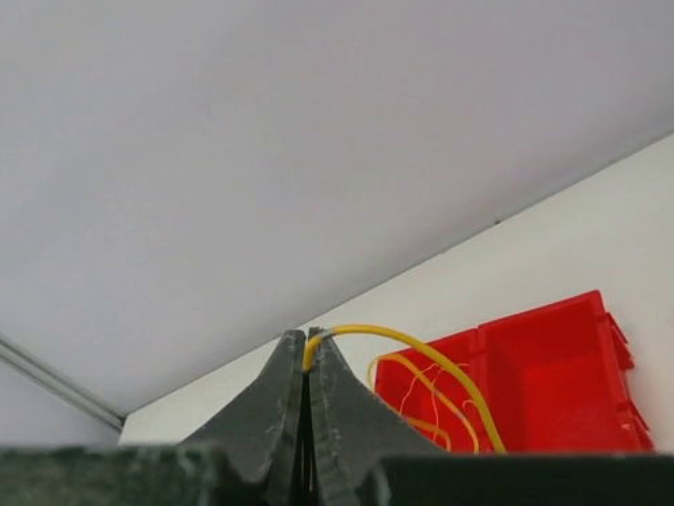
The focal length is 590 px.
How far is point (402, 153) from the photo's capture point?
0.769m

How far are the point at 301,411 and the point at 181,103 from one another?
27.67 inches

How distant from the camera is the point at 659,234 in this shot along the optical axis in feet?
2.087

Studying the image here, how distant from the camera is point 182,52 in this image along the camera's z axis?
69.4 cm

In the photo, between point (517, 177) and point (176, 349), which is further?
point (176, 349)

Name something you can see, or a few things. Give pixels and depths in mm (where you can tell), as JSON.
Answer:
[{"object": "red bin", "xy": [563, 349], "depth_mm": 584}, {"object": "yellow wire", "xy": [387, 331]}]

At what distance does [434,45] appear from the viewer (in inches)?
26.95

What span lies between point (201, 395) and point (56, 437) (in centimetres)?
28.8

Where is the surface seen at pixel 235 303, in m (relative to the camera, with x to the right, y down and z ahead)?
(-0.165, 0.081, 0.935)

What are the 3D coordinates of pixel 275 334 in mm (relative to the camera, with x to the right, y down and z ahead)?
(-103, 137, 975)

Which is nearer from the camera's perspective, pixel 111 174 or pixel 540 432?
pixel 540 432

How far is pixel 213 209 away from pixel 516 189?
41.6 cm

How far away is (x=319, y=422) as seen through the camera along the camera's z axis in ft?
0.283

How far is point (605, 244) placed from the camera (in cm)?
67.2

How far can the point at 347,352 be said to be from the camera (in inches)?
32.38

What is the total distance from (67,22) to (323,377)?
70.9cm

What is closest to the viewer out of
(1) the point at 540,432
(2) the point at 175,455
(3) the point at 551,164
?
(2) the point at 175,455

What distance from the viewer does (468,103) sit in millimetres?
727
